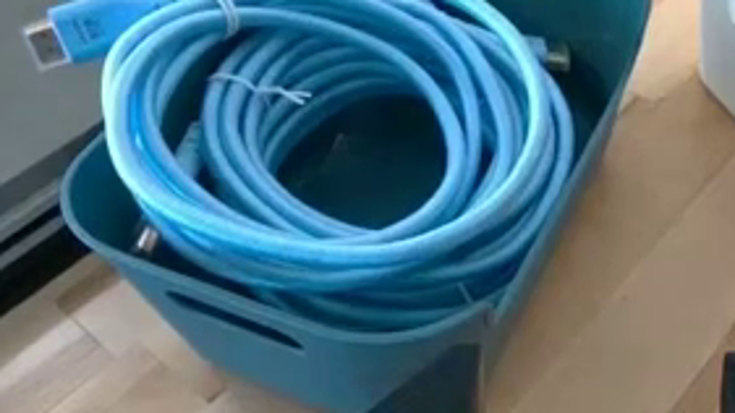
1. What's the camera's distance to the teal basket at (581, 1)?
About 14in
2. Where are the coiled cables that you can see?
In the teal basket.
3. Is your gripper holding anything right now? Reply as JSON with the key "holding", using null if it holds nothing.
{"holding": null}
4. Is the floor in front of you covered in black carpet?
No, it's light wood.
